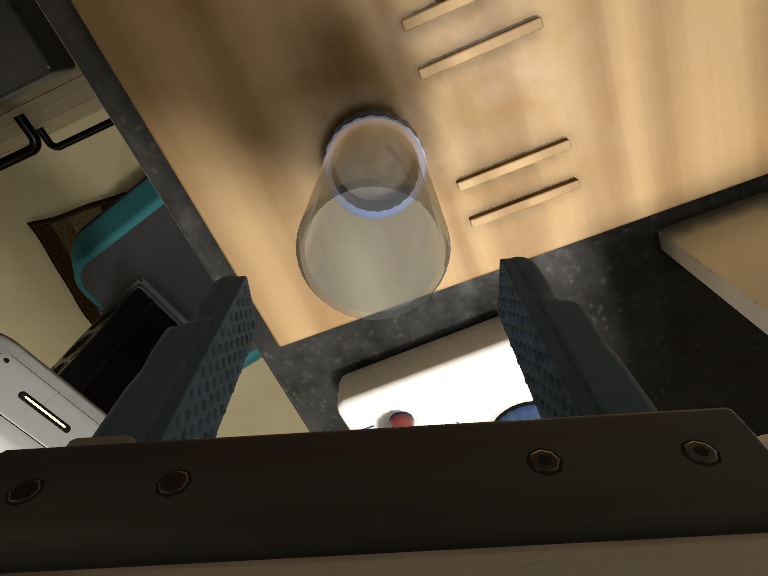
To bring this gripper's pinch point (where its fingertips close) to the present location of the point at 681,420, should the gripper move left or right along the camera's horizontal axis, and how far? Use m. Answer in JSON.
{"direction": "right", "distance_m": 0.046}

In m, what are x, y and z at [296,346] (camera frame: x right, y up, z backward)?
(-0.067, -0.045, -0.390)

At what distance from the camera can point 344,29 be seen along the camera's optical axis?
279mm

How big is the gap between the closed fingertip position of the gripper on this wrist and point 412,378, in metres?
0.20

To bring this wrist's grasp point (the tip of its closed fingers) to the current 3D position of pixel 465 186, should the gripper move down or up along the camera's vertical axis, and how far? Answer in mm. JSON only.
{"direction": "up", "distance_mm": 64}

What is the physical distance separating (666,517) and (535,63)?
0.918ft

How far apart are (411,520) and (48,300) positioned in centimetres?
155.9

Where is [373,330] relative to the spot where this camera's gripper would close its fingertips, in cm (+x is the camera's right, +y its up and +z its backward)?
(-0.5, -3.0, -22.0)

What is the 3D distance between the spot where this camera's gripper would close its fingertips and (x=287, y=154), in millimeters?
177

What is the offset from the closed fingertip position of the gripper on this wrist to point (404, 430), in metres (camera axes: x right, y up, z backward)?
(0.006, -0.019, 0.088)

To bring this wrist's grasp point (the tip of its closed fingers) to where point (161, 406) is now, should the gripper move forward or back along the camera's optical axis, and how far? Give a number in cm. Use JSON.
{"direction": "back", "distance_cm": 5.9}

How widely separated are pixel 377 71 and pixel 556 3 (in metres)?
0.10

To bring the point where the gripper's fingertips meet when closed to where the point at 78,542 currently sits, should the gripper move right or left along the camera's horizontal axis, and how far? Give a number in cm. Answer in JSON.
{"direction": "left", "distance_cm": 3.4}

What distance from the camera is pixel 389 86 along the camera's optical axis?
0.962 ft

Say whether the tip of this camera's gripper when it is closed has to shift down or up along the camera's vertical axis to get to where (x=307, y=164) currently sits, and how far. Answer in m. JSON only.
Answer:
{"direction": "up", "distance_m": 0.078}

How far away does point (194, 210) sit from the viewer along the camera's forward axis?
33.9 cm

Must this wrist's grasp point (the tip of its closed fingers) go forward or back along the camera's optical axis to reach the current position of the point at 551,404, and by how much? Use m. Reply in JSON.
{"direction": "back", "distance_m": 0.051}

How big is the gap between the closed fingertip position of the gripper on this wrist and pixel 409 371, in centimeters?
20.3

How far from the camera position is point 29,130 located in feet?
1.89

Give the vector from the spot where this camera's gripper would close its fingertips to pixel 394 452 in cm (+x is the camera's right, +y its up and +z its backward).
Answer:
(0.4, -2.1, 9.2)
